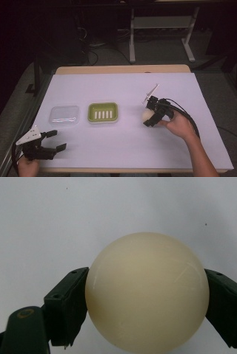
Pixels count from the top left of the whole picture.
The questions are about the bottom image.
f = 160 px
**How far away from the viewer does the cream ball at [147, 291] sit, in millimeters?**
74 mm

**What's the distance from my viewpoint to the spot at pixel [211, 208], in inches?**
5.7 in

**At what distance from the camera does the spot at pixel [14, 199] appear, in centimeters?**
16.9 cm

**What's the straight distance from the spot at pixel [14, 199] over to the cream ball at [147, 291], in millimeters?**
172 mm

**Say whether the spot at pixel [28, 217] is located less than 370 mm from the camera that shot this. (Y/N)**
Y

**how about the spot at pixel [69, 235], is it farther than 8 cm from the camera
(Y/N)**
Y

